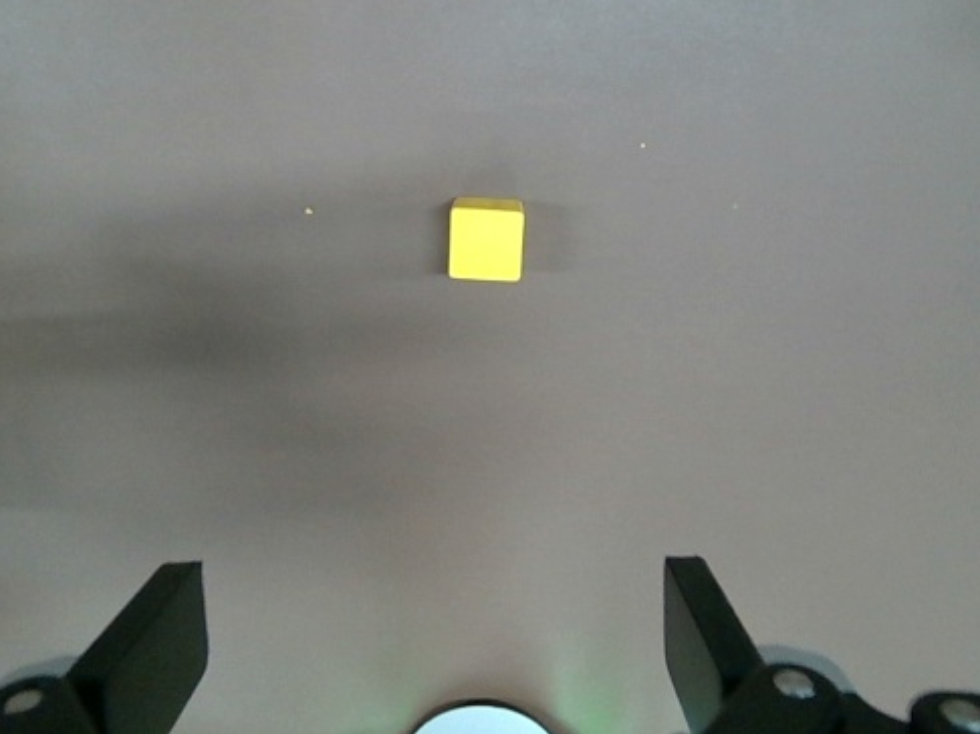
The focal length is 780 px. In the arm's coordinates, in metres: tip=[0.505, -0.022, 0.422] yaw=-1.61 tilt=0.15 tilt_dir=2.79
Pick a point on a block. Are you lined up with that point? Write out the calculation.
Block: pixel (488, 226)
Spot straight below the gripper: (491, 231)
Offset right in the image ≈ -0.002 m
Offset up in the image ≈ 0.003 m
Image right, in the arm's axes = (cos(yaw), sin(yaw)) = (cos(-1.61), sin(-1.61)) = (-0.039, -0.999)
Image up, in the arm's axes = (-sin(yaw), cos(yaw)) = (0.999, -0.039)
Move = offset right × image right + offset up × image up = -0.002 × (-0.039, -0.999) + 0.003 × (0.999, -0.039) = (0.003, 0.002) m
Target = tip + move = (0.505, -0.022) + (0.003, 0.002) = (0.508, -0.020) m
Distance to move = √(0.003² + 0.002²) = 0.004 m
Lined up (within 0.02 m)? 0.004 < 0.02, so yes
